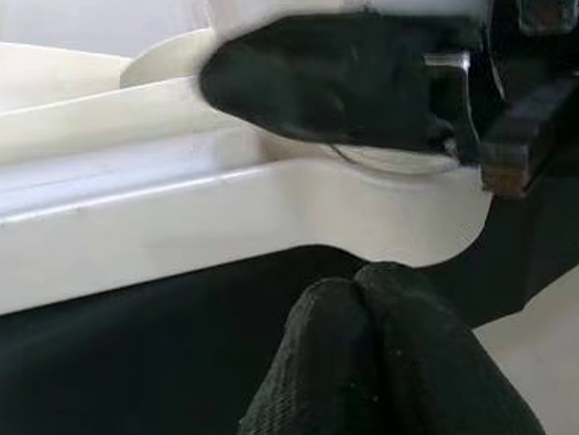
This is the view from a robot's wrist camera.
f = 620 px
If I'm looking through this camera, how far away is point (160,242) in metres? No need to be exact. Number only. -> 0.18
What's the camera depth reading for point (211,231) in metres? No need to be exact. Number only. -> 0.18
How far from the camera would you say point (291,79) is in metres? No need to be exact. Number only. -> 0.14
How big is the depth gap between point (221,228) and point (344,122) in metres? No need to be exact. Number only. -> 0.04
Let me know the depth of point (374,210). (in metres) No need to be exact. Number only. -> 0.17
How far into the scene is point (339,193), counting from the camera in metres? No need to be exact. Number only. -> 0.17
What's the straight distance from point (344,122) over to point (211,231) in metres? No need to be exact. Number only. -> 0.06
